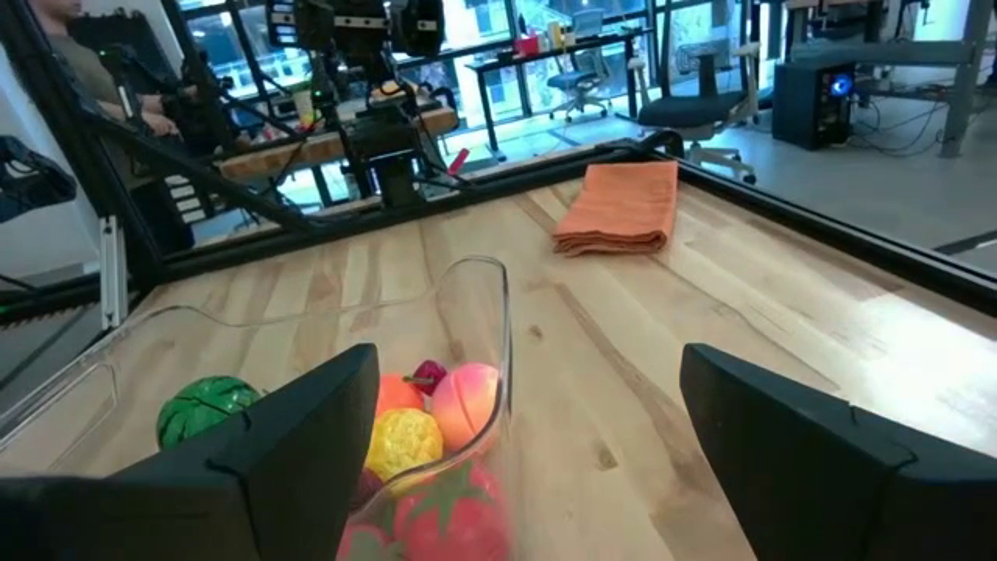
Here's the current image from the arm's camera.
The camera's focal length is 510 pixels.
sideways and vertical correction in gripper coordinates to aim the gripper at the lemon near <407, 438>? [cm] 5.8 cm to the left, 11.8 cm down
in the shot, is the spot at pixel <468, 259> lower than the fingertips no
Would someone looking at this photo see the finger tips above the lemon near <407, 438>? yes
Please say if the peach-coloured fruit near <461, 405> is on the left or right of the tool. left
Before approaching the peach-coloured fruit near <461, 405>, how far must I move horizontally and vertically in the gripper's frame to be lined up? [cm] 3.1 cm to the left, 11.4 cm down
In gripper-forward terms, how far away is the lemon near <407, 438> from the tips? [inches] 4.9 in
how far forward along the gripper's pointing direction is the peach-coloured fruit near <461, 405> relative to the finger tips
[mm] 150 mm
